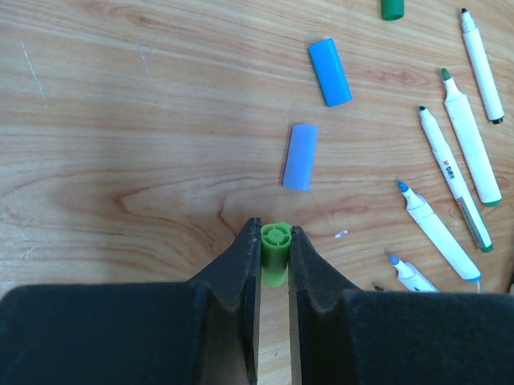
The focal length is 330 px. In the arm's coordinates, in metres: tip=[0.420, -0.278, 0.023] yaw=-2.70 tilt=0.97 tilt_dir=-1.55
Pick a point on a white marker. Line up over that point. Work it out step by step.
White marker: at (470, 31)
Going straight down, the gripper lands at: (266, 229)
Offset right in the picture ≈ 0.141 m
Offset up in the picture ≈ 0.125 m
Picture right, in the arm's axes = (cos(yaw), sin(yaw)) = (cos(-2.70), sin(-2.70)) = (-0.904, -0.427)
Picture up, in the arm's axes = (-sin(yaw), cos(yaw)) = (0.427, -0.904)
Move = offset right * picture right + offset up * picture up = 0.141 * (-0.904, -0.427) + 0.125 * (0.427, -0.904) = (-0.074, -0.173) m
New position = tip + move = (0.420, -0.278) + (-0.074, -0.173) = (0.346, -0.451) m
Distance to move = sqrt((-0.074)^2 + (-0.173)^2) = 0.188 m
Lined up to begin with (within 0.02 m)? 0.188 >= 0.02, so no
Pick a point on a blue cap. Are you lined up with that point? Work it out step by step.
Blue cap: at (325, 57)
Going straight down, the gripper lands at: (266, 229)
Offset right in the picture ≈ 0.021 m
Offset up in the picture ≈ 0.082 m
Picture right, in the arm's axes = (cos(yaw), sin(yaw)) = (cos(-2.70), sin(-2.70)) = (-0.904, -0.427)
Picture up, in the arm's axes = (-sin(yaw), cos(yaw)) = (0.427, -0.904)
Move = offset right * picture right + offset up * picture up = 0.021 * (-0.904, -0.427) + 0.082 * (0.427, -0.904) = (0.016, -0.083) m
New position = tip + move = (0.420, -0.278) + (0.016, -0.083) = (0.436, -0.361) m
Distance to move = sqrt(0.016^2 + (-0.083)^2) = 0.085 m
Lined up (within 0.02 m)? 0.085 >= 0.02, so no
